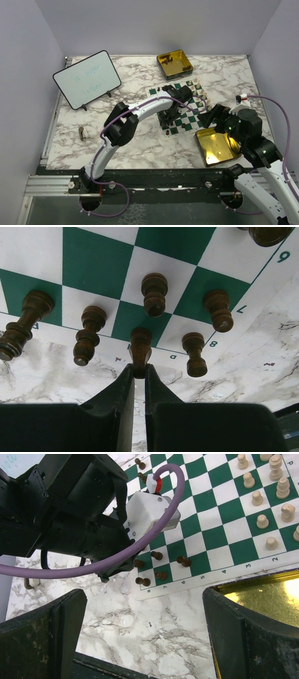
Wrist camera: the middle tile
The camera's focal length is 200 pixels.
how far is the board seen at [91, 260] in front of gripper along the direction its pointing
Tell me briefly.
Looks like 0.028 m.
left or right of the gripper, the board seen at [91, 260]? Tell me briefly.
Left!
